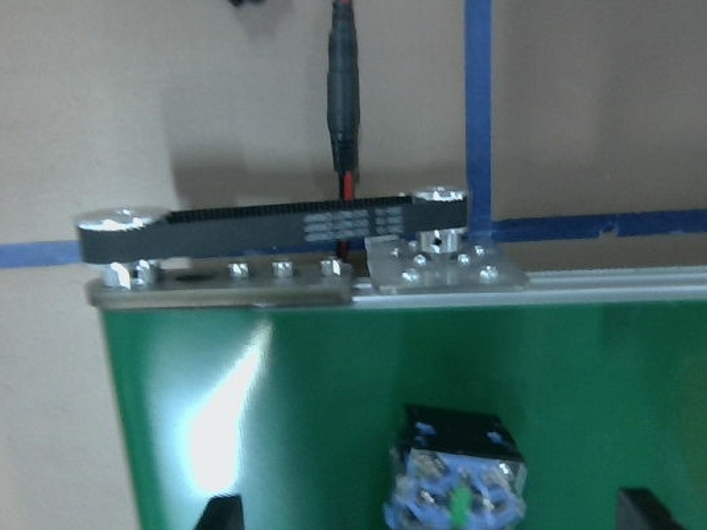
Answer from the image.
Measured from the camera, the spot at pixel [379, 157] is 9.7 inches away.
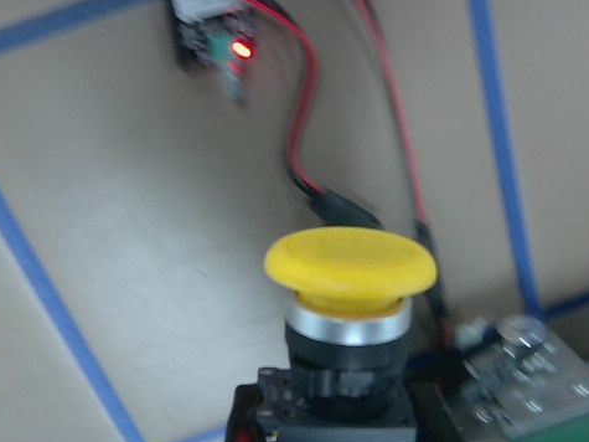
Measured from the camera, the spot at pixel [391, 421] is 5.1 inches away.
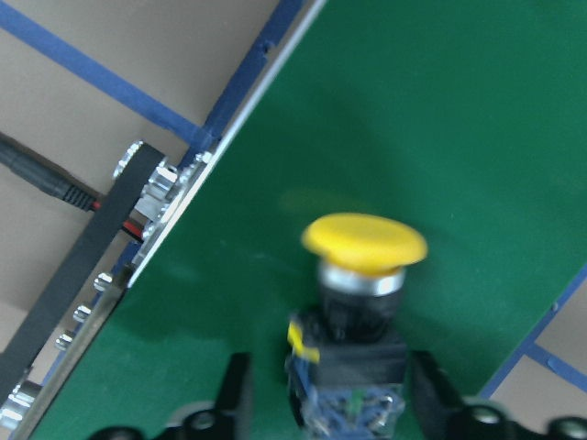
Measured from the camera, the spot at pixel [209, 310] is 6.2 inches away.
